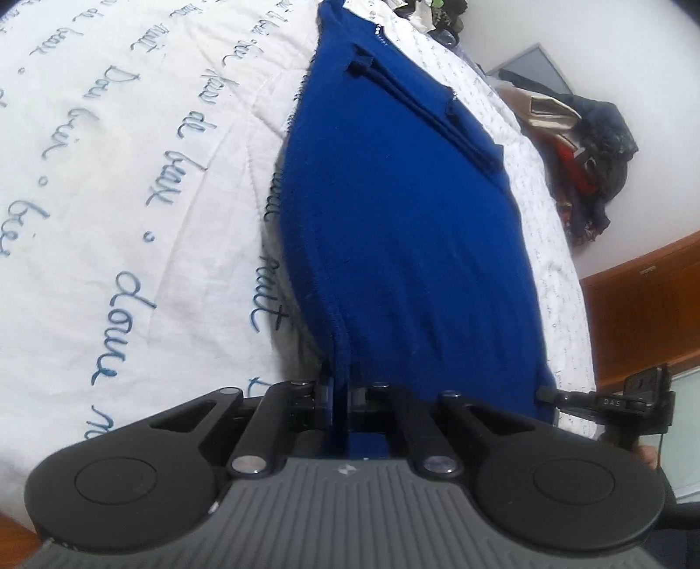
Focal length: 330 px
Depth reading at the point at (147,311)? -> 116 millimetres.
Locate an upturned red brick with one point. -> I don't see the upturned red brick anywhere in the frame.
How far from the point at (580,384) is the white quilted bedspread at (145,145)? -> 714 millimetres.
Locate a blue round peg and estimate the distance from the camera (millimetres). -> I can't tell, because I don't see any blue round peg.
